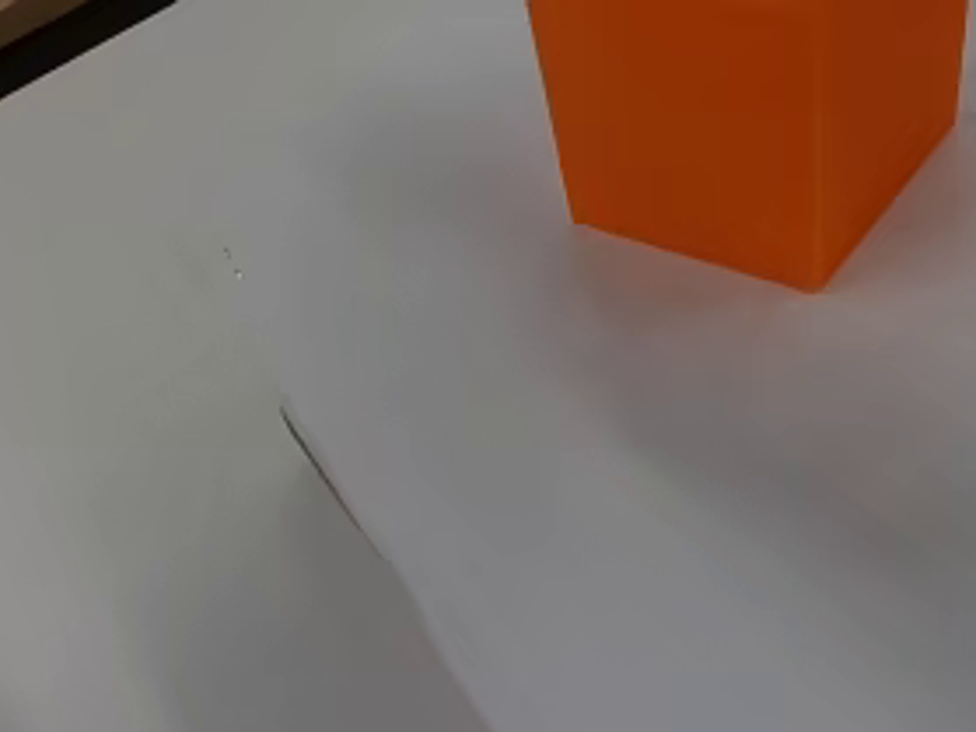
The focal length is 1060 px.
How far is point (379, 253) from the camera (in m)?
0.39
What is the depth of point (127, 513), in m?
0.34
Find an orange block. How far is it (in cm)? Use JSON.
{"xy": [760, 120], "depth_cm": 29.2}
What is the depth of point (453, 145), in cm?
42.0
